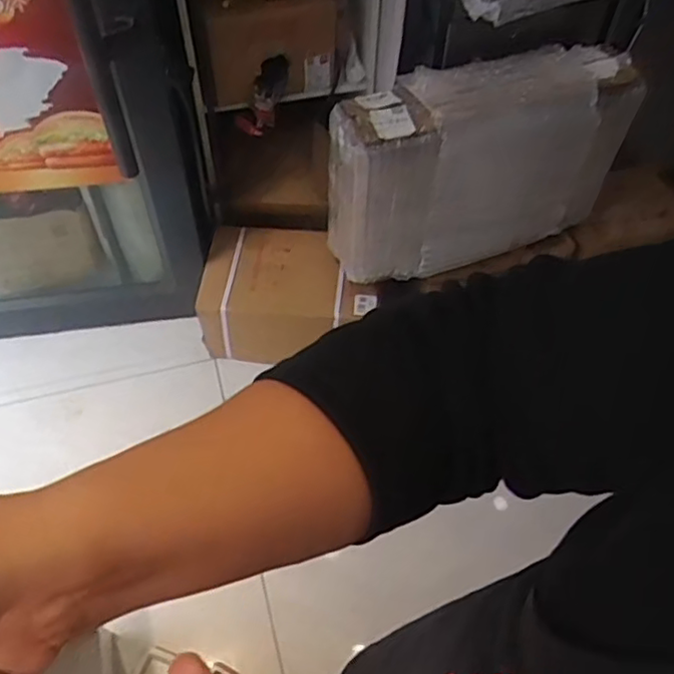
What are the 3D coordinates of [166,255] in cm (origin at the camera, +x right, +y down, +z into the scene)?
(-41.3, -19.8, 157.2)

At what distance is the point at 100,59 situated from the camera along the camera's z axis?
42.94 inches

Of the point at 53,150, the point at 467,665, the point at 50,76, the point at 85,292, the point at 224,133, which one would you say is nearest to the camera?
the point at 467,665

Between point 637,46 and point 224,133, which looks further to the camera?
point 224,133

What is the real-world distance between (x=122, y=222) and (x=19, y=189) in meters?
0.24

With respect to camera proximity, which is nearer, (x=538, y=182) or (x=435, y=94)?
(x=435, y=94)

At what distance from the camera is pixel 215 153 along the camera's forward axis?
4.886ft

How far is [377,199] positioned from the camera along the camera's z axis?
4.058 ft

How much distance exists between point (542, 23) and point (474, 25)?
0.14 metres

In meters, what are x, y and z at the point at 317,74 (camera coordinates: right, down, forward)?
(-0.042, -0.562, 1.388)

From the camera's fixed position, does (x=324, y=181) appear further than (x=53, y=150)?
Yes

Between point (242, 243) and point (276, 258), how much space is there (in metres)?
0.09

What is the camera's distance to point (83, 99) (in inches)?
48.86

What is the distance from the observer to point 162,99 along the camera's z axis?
129.7 cm

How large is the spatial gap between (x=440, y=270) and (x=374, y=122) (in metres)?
0.41

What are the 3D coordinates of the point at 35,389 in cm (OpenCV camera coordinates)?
(-75.2, 13.1, 161.7)

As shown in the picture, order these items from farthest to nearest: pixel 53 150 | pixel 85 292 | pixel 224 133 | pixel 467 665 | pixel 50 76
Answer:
pixel 85 292, pixel 224 133, pixel 53 150, pixel 50 76, pixel 467 665

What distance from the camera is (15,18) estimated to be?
3.597 ft

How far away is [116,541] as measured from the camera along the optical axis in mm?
217

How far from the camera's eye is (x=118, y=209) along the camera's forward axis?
150.9 centimetres

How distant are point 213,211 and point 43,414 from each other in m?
0.63

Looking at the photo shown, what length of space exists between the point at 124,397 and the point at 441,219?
87.1 centimetres

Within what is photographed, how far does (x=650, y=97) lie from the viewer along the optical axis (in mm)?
1329
